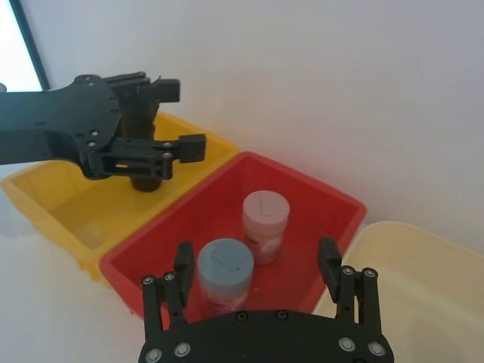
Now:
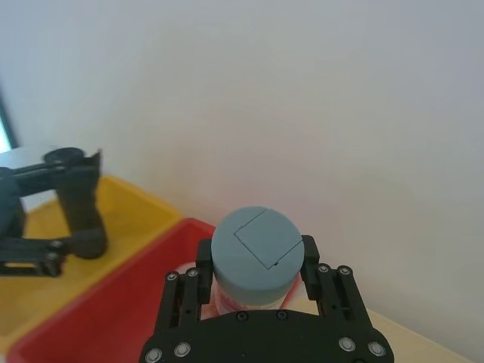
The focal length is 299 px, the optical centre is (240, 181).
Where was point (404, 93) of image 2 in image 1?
out of view
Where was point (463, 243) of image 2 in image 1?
out of view
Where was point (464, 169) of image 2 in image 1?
out of view
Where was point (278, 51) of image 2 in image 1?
out of view
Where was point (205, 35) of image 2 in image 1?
out of view
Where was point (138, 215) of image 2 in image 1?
hidden
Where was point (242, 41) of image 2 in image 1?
out of view
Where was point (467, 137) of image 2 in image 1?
out of view
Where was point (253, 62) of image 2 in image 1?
out of view
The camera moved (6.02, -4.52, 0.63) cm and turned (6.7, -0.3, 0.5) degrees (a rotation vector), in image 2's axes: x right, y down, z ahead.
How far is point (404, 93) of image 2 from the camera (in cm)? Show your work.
Same point in image 1: out of view, so can't triangulate
Depth by eye ≈ 21.9 cm
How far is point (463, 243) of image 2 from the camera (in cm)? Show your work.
Same point in image 1: out of view, so can't triangulate
Depth by eye ≈ 24.6 cm
